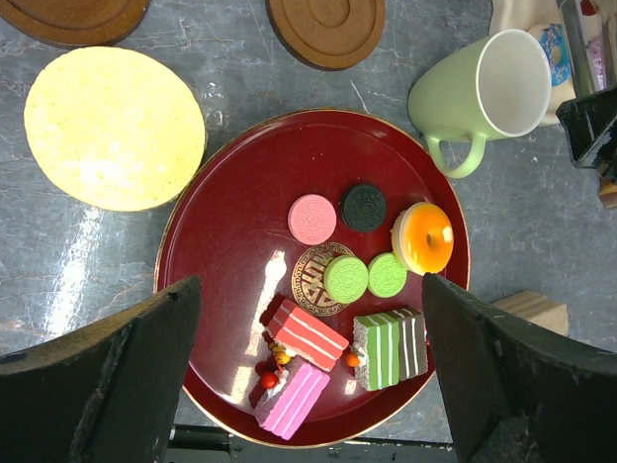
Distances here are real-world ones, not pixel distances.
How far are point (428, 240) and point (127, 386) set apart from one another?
322 mm

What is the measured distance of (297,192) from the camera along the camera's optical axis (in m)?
0.344

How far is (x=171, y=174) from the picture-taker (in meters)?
0.269

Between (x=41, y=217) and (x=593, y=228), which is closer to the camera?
(x=41, y=217)

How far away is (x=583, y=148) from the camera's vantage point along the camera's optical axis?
30.4cm

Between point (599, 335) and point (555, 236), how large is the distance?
0.182 meters

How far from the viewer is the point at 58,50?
0.890ft

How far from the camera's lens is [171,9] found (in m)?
0.296

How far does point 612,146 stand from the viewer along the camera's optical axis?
0.923 feet

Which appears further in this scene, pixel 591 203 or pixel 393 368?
pixel 591 203

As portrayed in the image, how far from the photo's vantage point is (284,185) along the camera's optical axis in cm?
33.9

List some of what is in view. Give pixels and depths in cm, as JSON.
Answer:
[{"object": "orange donut", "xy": [423, 237], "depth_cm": 36.0}, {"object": "pink macaron", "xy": [311, 219], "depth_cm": 34.4}, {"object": "yellow disc", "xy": [114, 129], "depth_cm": 25.3}, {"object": "black cookie", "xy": [364, 207], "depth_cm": 35.6}]

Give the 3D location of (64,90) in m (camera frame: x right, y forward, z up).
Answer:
(-0.151, 0.240, 0.087)

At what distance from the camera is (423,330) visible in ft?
1.243

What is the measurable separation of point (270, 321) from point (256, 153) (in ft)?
0.470

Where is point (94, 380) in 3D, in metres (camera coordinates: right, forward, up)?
(-0.044, 0.079, -0.031)

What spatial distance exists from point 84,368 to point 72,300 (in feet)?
0.826

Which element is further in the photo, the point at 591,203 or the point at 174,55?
the point at 591,203
